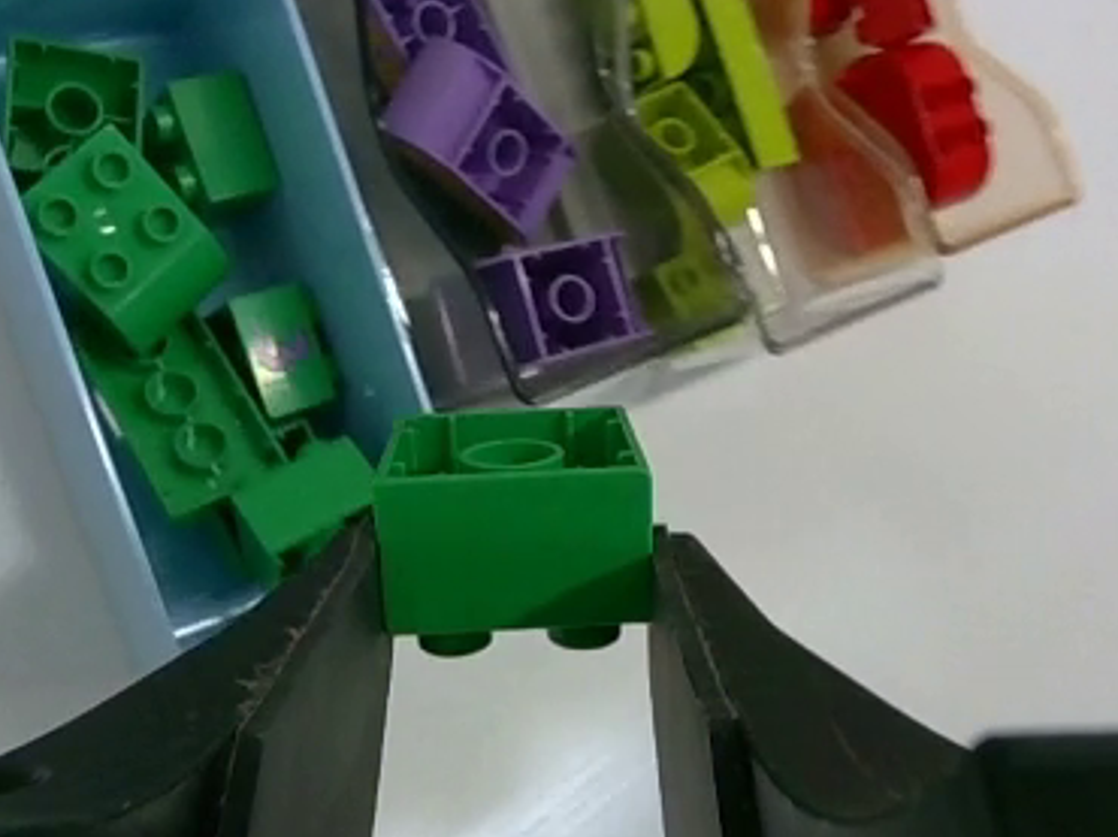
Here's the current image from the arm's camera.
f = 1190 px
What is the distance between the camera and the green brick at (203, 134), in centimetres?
That's 29.4 centimetres.
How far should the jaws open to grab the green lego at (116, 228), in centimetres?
Approximately 3.1 centimetres.
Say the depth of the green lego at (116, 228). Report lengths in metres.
Looks like 0.270 metres.
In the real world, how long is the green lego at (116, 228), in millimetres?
It comes to about 45 millimetres.
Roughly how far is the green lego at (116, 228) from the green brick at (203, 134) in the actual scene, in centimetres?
My estimate is 3.8 centimetres.
